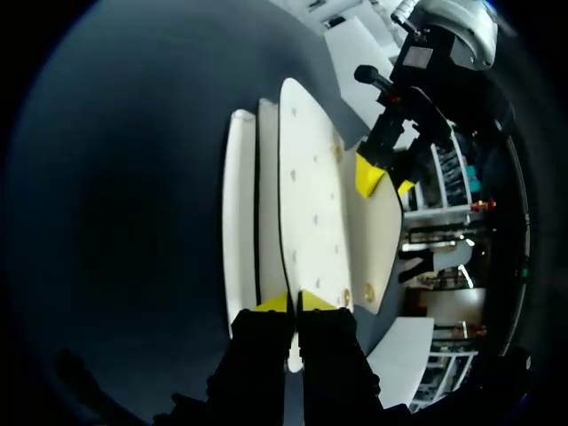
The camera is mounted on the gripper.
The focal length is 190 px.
Need the farther of the spot at pixel (431, 325) and the spot at pixel (417, 118) from the camera. -> spot at pixel (431, 325)
How far does the camera sit from the spot at pixel (349, 159) (cm)? Just the number. -> 20.2
Work out whether the spot at pixel (348, 148) or the spot at pixel (200, 258) is the more distant one. -> spot at pixel (348, 148)
Give the depth of the spot at pixel (211, 107) relative to the camera. Measure in cm. Just the number. -> 13.3
Straight-line distance, the spot at pixel (417, 118) to the spot at pixel (349, 159) (cm)? Just the number. -> 9.6
How far from the camera would you say the spot at pixel (176, 231) is (cm)? Just the number. -> 11.0
